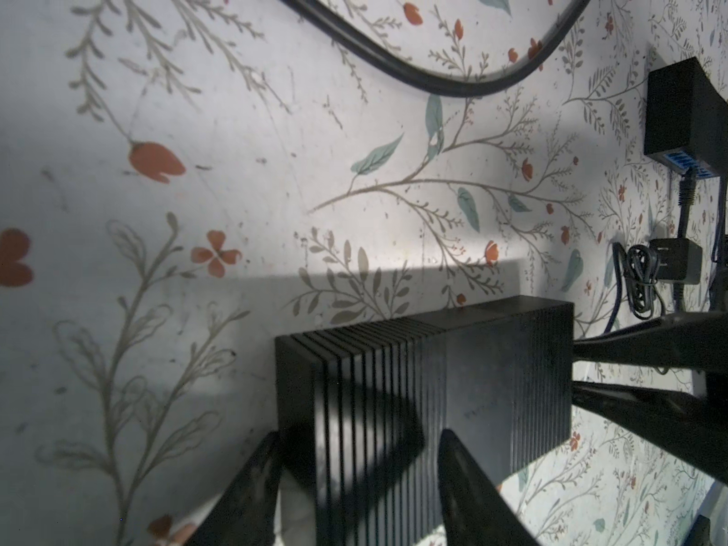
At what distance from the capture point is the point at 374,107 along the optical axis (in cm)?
11.6

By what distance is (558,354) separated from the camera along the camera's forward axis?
0.146 metres

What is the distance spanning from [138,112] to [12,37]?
24 millimetres

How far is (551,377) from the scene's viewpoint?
0.144 metres

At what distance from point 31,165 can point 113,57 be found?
3.1 centimetres

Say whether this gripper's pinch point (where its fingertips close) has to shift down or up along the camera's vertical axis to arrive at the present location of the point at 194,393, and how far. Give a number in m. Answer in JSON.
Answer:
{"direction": "up", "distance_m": 0.019}

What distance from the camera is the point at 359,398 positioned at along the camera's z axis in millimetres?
87

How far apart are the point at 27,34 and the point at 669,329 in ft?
0.761

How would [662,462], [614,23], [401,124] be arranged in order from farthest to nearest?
1. [662,462]
2. [614,23]
3. [401,124]

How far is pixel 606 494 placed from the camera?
257 mm

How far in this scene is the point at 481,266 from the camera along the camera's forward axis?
6.09 inches

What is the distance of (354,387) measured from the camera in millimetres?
86

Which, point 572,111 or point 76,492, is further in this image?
point 572,111

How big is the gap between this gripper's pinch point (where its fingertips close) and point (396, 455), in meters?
0.012

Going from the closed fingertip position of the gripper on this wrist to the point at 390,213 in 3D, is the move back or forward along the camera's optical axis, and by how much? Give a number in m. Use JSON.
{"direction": "forward", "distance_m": 0.028}

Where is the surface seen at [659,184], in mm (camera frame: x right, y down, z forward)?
(280, -79, 295)

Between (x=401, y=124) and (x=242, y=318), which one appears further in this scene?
(x=401, y=124)

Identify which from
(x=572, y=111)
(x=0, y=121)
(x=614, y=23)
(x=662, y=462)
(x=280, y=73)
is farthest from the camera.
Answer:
(x=662, y=462)

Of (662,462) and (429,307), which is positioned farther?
(662,462)

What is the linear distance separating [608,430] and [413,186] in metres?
0.268

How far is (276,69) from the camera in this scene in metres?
0.095

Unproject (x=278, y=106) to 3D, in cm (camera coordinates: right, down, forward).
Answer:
(-2.7, -4.9, 9.6)

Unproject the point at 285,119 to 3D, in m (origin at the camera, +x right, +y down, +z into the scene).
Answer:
(-0.025, -0.046, 0.097)

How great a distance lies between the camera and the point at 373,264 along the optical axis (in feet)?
0.388

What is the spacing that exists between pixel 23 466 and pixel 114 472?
0.058ft

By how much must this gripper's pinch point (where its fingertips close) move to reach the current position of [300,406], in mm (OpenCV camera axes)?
(-16, -16, -8)

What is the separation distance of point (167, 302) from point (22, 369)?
3.0 cm
